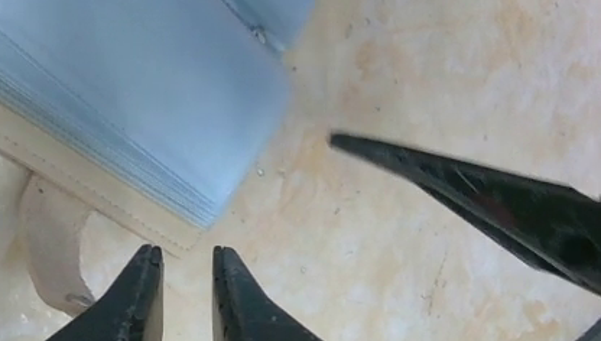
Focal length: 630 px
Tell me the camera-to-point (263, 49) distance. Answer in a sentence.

Point (263, 49) appears at a camera distance of 21.4 cm.

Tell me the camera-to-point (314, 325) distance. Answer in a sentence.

Point (314, 325) appears at a camera distance of 25.2 cm.

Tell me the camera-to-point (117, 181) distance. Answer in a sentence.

Point (117, 181) appears at a camera distance of 18.1 cm.

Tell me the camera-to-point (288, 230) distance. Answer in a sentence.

Point (288, 230) appears at a camera distance of 23.8 cm.

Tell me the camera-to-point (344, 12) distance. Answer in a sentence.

Point (344, 12) appears at a camera distance of 25.3 cm.

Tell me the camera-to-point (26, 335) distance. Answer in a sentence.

Point (26, 335) appears at a camera distance of 16.3 cm.

